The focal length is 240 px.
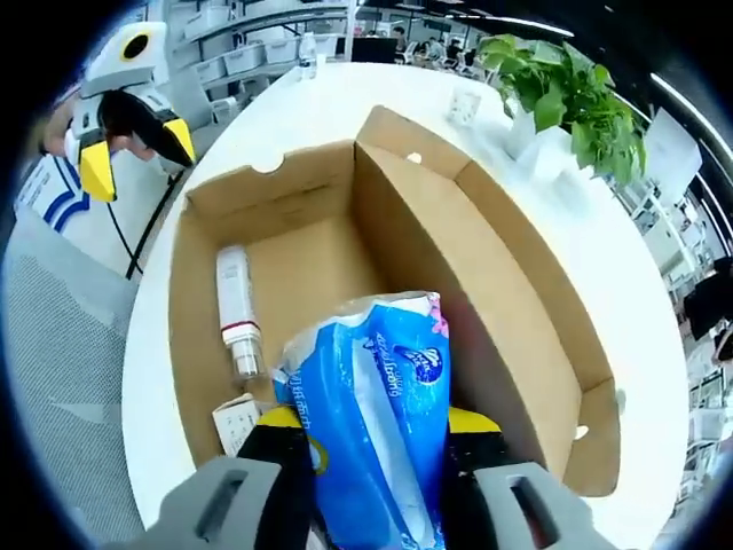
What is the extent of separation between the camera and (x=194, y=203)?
0.146 metres

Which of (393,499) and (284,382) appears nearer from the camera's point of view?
(393,499)

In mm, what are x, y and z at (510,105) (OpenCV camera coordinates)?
(318, -453, 382)

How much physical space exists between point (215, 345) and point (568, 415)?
0.856 ft

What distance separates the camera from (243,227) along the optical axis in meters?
0.196

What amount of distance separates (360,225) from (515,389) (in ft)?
0.651

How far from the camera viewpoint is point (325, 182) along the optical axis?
19.9 cm

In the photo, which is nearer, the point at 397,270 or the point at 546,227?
the point at 397,270

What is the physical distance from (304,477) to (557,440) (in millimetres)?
136

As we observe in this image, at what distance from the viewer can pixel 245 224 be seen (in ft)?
0.638

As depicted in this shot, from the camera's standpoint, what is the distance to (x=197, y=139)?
98.3 cm

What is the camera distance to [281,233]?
227mm

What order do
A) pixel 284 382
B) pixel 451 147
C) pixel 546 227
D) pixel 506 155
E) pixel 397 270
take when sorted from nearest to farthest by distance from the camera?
pixel 284 382 → pixel 397 270 → pixel 451 147 → pixel 546 227 → pixel 506 155

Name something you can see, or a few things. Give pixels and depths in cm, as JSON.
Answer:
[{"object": "open shoe box", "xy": [458, 285], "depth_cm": 12.1}, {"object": "blue tissue pack", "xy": [371, 424], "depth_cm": 7.3}]

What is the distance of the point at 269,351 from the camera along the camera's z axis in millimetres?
176

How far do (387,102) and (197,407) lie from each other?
660 mm

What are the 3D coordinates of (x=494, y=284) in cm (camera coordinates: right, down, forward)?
(7.6, -0.7, 14.5)

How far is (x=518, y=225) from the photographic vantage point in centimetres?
21.9
